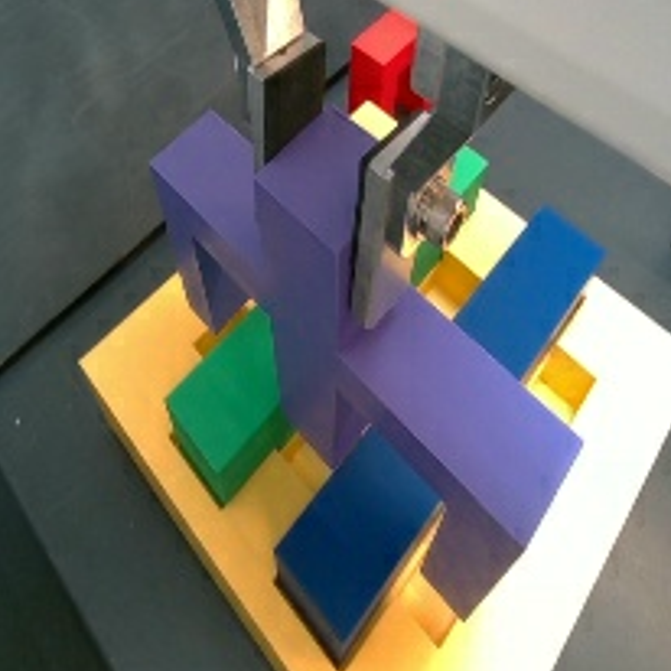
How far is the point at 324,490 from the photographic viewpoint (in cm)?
20.4

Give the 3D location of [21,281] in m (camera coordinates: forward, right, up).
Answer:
(0.310, -0.200, 0.026)

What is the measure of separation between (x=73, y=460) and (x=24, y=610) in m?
0.082

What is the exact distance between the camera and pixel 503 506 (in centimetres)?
14.4

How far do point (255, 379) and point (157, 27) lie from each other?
24.0 centimetres

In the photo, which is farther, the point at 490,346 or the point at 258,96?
the point at 490,346

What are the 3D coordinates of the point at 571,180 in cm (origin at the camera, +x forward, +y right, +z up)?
(41.2, 18.3, 9.0)

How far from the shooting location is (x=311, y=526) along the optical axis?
0.199m

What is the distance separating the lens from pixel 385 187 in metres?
0.118

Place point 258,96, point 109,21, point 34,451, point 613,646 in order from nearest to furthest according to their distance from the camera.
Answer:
point 258,96 < point 613,646 < point 34,451 < point 109,21

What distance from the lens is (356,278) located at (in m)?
0.141

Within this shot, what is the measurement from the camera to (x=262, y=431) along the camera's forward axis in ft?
0.717

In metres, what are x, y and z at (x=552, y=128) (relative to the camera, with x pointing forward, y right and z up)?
(0.439, 0.179, 0.129)

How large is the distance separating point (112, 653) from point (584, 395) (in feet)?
0.863

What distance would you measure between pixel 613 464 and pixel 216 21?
340mm

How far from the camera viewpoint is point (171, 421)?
0.223 metres

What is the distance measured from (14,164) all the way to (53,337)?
0.279 ft

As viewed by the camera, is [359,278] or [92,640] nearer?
[359,278]

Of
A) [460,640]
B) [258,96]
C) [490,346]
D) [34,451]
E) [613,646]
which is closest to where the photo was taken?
[258,96]

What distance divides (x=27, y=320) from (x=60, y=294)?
2.3 centimetres

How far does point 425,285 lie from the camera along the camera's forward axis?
31.5cm

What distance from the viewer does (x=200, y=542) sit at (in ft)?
0.721

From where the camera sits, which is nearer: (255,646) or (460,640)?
(460,640)
